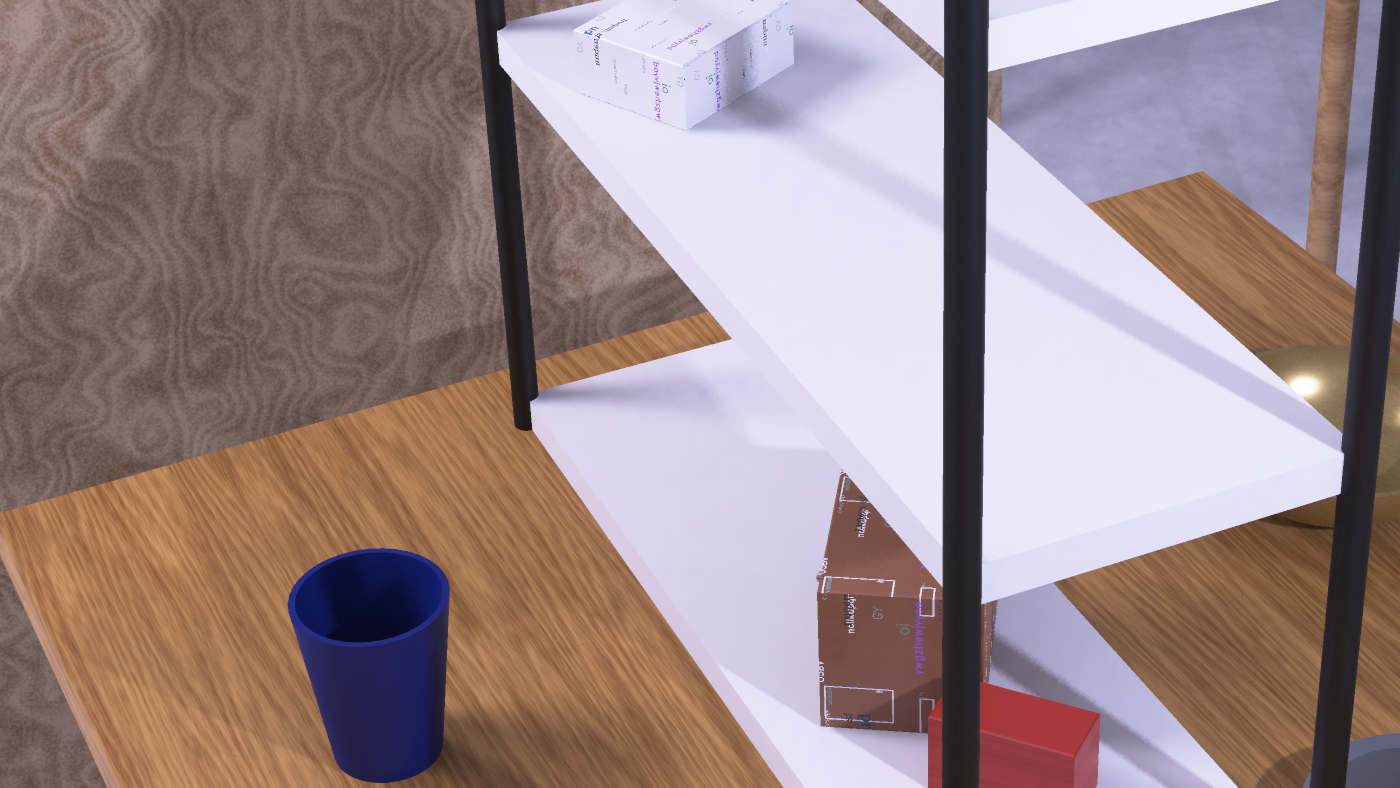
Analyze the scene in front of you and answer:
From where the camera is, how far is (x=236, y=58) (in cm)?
168.5

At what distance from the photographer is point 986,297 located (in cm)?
117.3

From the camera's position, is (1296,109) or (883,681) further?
(1296,109)

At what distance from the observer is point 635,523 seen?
141.1 cm

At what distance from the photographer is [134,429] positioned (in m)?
1.778

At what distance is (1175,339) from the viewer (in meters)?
1.141

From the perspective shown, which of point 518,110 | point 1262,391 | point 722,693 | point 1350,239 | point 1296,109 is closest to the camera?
point 1262,391

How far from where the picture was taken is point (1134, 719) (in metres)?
1.276

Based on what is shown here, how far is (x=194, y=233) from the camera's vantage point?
172.9cm

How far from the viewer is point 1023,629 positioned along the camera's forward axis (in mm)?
1331

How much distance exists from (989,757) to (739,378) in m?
0.348

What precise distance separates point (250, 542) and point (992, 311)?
44.7 centimetres

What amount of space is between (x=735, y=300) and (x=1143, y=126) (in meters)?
1.961

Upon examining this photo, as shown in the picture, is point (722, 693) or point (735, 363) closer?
point (722, 693)

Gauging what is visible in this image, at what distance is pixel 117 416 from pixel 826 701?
650 mm

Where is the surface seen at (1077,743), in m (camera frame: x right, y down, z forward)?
(0.153, 0.142, 1.204)

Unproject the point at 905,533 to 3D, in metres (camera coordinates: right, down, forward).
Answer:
(0.074, 0.050, 1.066)
